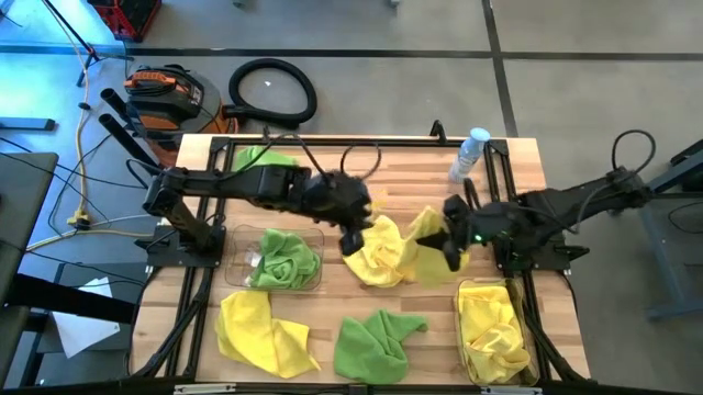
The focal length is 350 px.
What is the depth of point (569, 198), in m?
0.665
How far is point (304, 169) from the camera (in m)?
0.616
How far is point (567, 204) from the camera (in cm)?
65.6
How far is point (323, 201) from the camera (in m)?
0.583
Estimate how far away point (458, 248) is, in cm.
67.0
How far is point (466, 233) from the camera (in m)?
0.709
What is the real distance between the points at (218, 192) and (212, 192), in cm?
1.1
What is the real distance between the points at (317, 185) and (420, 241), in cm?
31.6
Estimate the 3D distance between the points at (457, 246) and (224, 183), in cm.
44.4
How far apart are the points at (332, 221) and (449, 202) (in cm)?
24.1
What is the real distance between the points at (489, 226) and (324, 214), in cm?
29.8
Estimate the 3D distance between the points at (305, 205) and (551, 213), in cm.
45.2
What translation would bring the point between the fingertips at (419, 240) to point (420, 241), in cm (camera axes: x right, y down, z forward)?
0.1, 0.2, -0.6
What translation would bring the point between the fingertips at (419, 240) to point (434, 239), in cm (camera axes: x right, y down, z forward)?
2.7, -0.6, -3.2
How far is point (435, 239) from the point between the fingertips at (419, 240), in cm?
4.4
